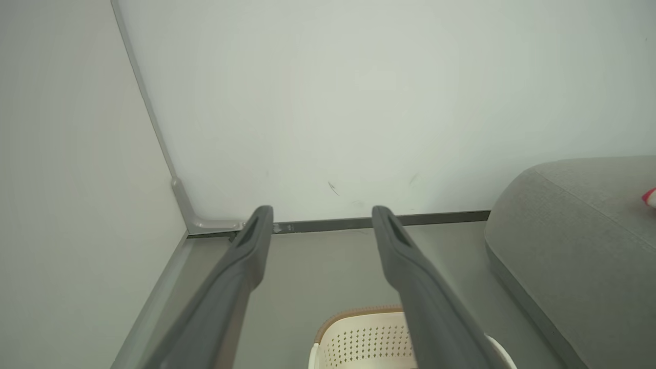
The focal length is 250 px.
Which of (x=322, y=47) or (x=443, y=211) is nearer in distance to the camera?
(x=322, y=47)

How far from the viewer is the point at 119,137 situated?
0.552m

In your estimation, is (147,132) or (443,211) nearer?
(147,132)

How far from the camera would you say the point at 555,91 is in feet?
2.296

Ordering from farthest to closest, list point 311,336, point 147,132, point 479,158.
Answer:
point 479,158
point 147,132
point 311,336

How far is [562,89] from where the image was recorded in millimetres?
696

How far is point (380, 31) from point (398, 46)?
63mm

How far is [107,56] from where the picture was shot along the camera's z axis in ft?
1.746

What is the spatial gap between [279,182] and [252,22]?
0.449 metres

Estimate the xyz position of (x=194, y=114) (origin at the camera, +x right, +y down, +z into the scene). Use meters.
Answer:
(-0.371, -0.184, 0.700)

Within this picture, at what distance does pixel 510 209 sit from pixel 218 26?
2.710 feet

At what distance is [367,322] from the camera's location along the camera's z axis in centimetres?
46.6

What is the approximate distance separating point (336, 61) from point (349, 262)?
0.579 meters

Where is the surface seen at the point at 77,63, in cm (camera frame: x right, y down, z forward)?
(-47.7, -22.3, 45.3)

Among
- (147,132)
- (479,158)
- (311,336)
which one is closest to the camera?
(311,336)

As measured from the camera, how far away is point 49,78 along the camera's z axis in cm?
39.6

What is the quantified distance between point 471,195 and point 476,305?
0.385m

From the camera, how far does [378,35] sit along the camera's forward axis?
62.3 cm

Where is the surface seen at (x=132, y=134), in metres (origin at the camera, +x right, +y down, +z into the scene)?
(-0.472, -0.112, 0.598)

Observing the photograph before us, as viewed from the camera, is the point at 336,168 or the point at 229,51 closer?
the point at 229,51

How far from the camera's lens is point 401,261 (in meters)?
0.076

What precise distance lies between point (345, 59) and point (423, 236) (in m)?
0.621

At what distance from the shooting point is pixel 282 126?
72.9cm
